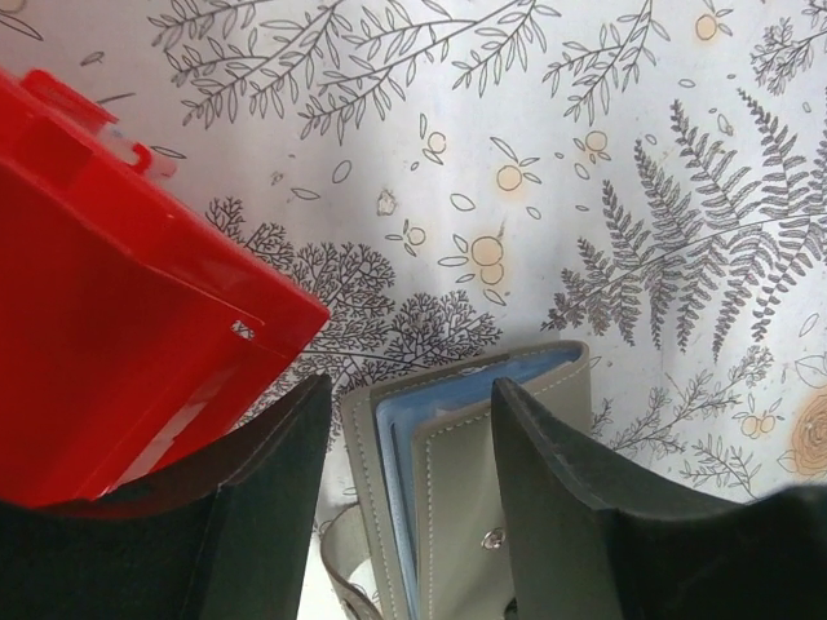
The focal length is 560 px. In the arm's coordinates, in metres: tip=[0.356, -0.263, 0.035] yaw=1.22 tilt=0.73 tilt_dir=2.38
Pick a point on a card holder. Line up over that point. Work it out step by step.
Card holder: at (438, 442)
Where the gripper would land: (382, 356)
Offset right in the picture ≈ 0.007 m
Offset up in the picture ≈ -0.016 m
Picture right, in the arm's axes = (cos(yaw), sin(yaw)) = (cos(1.22), sin(1.22)) = (0.344, 0.939)
Picture up, in the arm's axes = (-sin(yaw), cos(yaw)) = (-0.939, 0.344)
Move = offset right × picture right + offset up × picture up = 0.007 × (0.344, 0.939) + (-0.016) × (-0.939, 0.344) = (0.017, 0.001) m
Goal = tip + move = (0.356, -0.263) + (0.017, 0.001) = (0.373, -0.262) m
Length of the move = √(0.017² + 0.001²) = 0.017 m
Already lined up (within 0.02 m)? 0.017 < 0.02, so yes
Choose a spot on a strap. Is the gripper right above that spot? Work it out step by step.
Strap: at (346, 552)
Where the gripper would land: (382, 356)
Offset right in the picture ≈ -0.014 m
Offset up in the picture ≈ -0.068 m
Picture right, in the arm's axes = (cos(yaw), sin(yaw)) = (cos(1.22), sin(1.22)) = (0.344, 0.939)
Picture up, in the arm's axes = (-sin(yaw), cos(yaw)) = (-0.939, 0.344)
Move = offset right × picture right + offset up × picture up = -0.014 × (0.344, 0.939) + (-0.068) × (-0.939, 0.344) = (0.059, -0.037) m
Goal = tip + move = (0.356, -0.263) + (0.059, -0.037) = (0.415, -0.300) m
Length of the move = √(0.059² + (-0.037)²) = 0.070 m
Lined up (within 0.02 m)? 0.070 ≥ 0.02, so no
